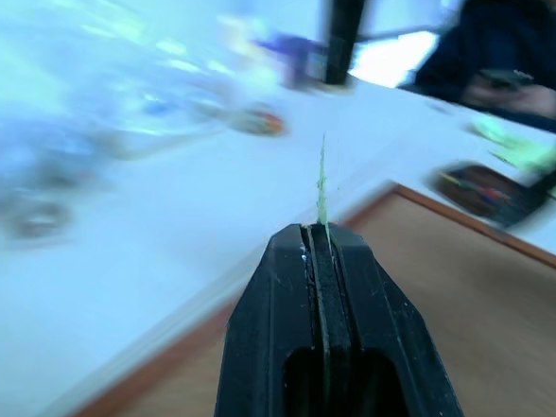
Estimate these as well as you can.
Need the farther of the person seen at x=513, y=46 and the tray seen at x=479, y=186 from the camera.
The person, by depth.
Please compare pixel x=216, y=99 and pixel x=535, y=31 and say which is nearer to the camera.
It's pixel x=216, y=99.
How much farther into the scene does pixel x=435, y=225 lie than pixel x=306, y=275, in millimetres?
Pixel x=435, y=225 sits 298 millimeters further back.
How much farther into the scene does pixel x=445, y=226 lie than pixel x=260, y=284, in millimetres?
It's 296 millimeters deeper.
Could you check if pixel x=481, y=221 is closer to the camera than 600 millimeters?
yes
